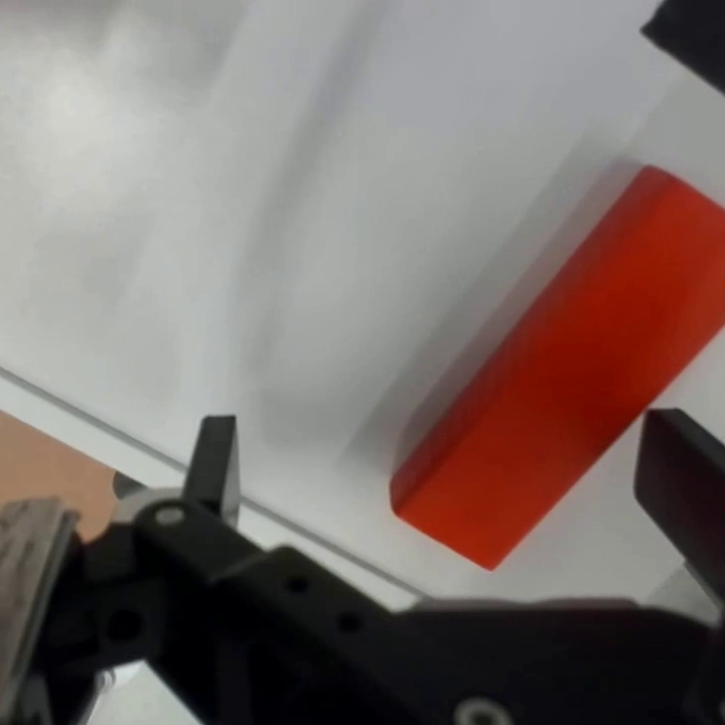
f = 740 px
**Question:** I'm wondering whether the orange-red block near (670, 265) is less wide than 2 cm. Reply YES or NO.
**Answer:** NO

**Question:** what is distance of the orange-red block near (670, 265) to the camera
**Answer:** 0.145 m

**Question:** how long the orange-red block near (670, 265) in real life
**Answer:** 0.091 m

